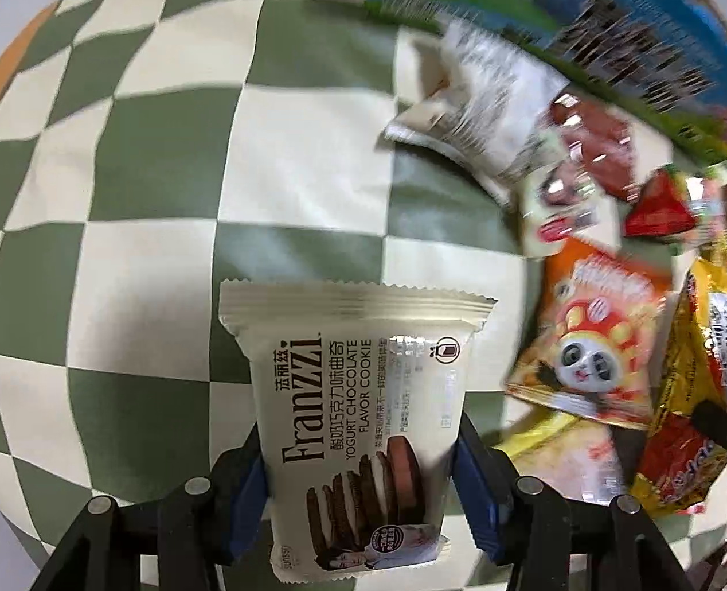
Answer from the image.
The orange panda packet at pixel 593,337 has a depth from the camera of 6.5 inches.
In this image, the depth of the green-and-cream checked cloth at pixel 129,176 is roughly 5.8 inches.
Of the surface at 217,45 and the cookie packet at pixel 359,428, the camera is farther from the surface at 217,45.
In this image, the depth of the surface at 76,260 is roughly 5.6 inches.
The Euclidean distance from the green-and-cream checked cloth at pixel 129,176 to the surface at 608,241 measures 10.7 inches.
Comparing the surface at 343,191 and the surface at 309,533, the more distant object is the surface at 343,191.
